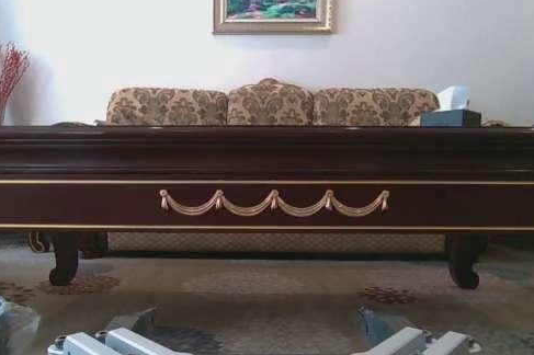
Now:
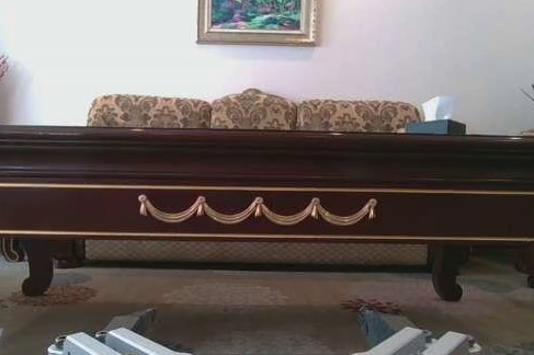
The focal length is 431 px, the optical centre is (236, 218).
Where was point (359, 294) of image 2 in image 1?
[375, 282]
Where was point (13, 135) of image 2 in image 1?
[40, 134]
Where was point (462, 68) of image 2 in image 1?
[482, 52]
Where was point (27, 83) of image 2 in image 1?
[48, 78]
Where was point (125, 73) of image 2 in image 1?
[143, 66]
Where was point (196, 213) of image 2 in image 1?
[215, 206]
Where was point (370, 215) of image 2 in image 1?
[382, 206]
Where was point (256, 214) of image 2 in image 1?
[272, 206]
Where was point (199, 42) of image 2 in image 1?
[214, 33]
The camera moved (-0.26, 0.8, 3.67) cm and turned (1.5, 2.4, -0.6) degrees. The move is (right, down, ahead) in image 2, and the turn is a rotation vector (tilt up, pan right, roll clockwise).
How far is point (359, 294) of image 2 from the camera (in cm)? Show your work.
In image 1: (375, 282)
Lens distortion: small
Corrected for the turn = (375, 282) rotated by (-1.5, -2.4, 0.6) degrees = (355, 294)
Disparity in x = 355 - 359 = -4 px, too small to triangulate
Depth ~ 165.1 cm
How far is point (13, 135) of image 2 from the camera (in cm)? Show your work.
In image 1: (40, 134)
Lens distortion: small
Corrected for the turn = (40, 134) rotated by (-1.5, -2.4, 0.6) degrees = (20, 142)
Disparity in x = 20 - 13 = 7 px, too small to triangulate
Depth ~ 76.9 cm
